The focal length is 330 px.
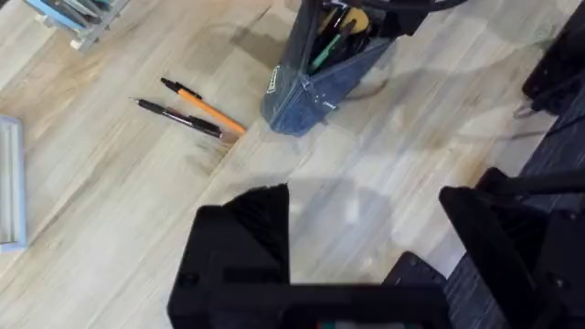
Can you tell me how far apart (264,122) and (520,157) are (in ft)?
1.253

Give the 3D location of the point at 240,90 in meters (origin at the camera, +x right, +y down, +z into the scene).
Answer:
(-0.073, -0.114, 0.494)

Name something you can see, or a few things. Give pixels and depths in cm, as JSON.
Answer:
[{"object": "orange pen", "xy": [206, 106], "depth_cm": 48.2}, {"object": "bag", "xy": [306, 87], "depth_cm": 39.8}, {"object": "black pen", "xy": [181, 116], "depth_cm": 48.3}]

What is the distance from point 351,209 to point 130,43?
410 mm

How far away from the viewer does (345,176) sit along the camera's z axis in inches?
19.02

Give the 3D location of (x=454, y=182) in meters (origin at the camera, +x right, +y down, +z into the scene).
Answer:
(0.240, 0.021, 0.486)

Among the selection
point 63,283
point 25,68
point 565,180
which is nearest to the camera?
point 565,180

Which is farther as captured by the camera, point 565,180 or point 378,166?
point 378,166

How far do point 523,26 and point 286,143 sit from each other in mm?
409

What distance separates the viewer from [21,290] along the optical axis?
1.496ft

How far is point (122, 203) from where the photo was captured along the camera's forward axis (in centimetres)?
47.2

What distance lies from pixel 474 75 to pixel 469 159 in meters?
0.130

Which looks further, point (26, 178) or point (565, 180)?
point (26, 178)

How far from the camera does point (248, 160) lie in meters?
0.483

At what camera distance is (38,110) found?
1.586ft

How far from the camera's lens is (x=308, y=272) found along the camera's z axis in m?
0.467

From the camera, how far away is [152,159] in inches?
18.87

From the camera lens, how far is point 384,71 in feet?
1.646
